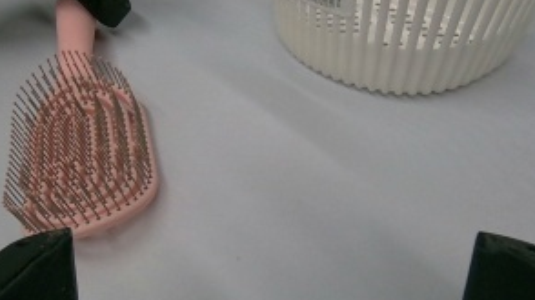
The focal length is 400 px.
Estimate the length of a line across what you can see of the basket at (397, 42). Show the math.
Actual size ≈ 12.3 cm
Edge pixels: (284, 43), (515, 43)
Size in pixels = 515 - 284 = 231 px
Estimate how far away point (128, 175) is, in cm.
20.1
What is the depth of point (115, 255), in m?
0.185
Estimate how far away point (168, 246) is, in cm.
18.4
